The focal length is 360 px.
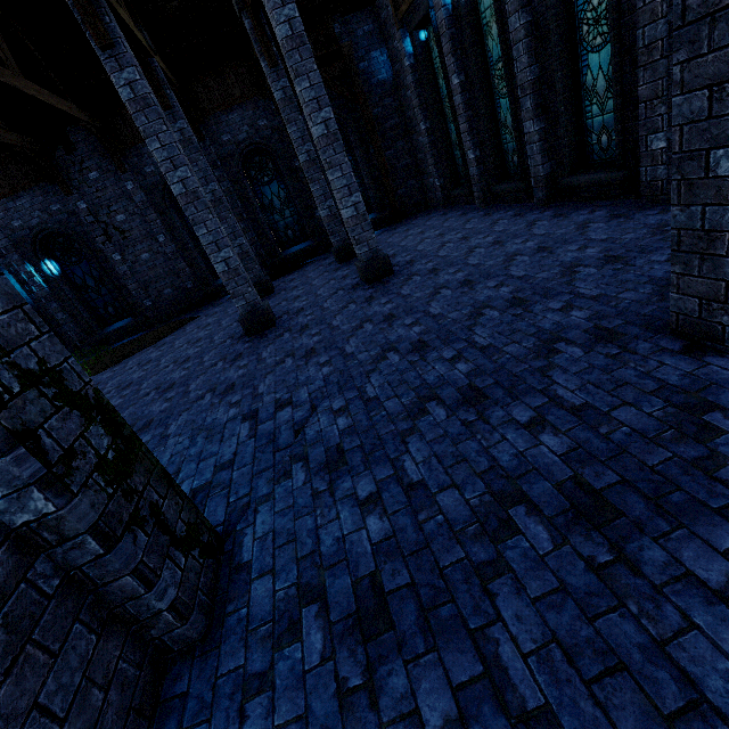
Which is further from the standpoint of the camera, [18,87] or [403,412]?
[18,87]

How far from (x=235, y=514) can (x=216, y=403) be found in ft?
9.01

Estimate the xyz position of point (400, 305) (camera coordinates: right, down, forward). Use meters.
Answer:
(0.65, -1.07, 6.64)

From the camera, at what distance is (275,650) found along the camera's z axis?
87.2 inches

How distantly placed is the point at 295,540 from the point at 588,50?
31.4 ft

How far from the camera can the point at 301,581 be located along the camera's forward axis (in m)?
2.55

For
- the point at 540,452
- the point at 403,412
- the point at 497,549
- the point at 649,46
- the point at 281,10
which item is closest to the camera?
the point at 497,549

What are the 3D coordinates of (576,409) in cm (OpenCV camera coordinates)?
(174, 37, 299)

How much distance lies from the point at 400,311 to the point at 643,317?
11.5 ft

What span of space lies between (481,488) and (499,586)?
0.70 metres

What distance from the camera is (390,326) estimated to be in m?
5.98

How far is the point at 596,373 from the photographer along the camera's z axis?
3275mm

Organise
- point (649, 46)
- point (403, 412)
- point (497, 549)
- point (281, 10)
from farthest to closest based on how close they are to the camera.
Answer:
point (281, 10) → point (649, 46) → point (403, 412) → point (497, 549)

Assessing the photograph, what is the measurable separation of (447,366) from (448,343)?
22.3 inches

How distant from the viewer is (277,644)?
224 centimetres

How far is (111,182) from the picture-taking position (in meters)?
13.1

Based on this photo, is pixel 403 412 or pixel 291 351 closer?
pixel 403 412

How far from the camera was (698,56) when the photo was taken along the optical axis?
2320mm

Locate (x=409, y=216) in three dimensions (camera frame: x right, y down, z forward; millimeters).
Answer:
(1954, -6405, 15828)

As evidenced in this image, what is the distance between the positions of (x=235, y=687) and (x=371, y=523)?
48.5 inches

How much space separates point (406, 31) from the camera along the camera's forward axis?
11922 mm

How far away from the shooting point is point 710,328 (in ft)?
9.84
